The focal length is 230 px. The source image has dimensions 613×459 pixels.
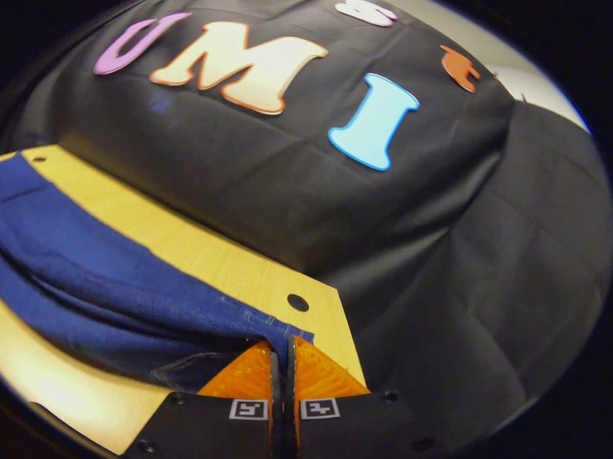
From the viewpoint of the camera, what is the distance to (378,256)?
639 mm

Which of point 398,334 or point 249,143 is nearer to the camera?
point 249,143

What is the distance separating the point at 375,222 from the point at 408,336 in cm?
46.3

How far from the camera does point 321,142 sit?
1.335 feet

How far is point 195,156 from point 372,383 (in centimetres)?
96.6

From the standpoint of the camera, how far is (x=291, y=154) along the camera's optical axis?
41.2 centimetres

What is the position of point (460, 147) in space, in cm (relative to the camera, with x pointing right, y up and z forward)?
(41.9, 25.3, 44.9)

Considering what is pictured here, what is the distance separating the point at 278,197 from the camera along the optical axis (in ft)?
1.48

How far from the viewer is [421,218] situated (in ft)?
1.83

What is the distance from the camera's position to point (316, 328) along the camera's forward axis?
39.1cm

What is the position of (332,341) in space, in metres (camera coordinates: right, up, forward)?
(0.055, -0.242, 0.374)

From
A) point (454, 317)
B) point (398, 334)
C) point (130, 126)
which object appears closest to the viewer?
point (130, 126)

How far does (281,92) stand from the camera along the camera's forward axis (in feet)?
1.14

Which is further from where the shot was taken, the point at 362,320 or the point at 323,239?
the point at 362,320

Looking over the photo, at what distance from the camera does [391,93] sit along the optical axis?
384 millimetres

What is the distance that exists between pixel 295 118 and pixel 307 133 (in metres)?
0.04

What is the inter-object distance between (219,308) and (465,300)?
2.173 feet

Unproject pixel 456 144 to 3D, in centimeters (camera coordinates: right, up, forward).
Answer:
(40.1, 25.7, 44.5)

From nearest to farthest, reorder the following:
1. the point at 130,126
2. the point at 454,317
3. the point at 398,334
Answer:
the point at 130,126 < the point at 454,317 < the point at 398,334

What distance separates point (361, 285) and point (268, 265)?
31.9cm

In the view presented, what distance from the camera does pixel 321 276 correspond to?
0.63m

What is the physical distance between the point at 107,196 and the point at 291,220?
45.7 cm
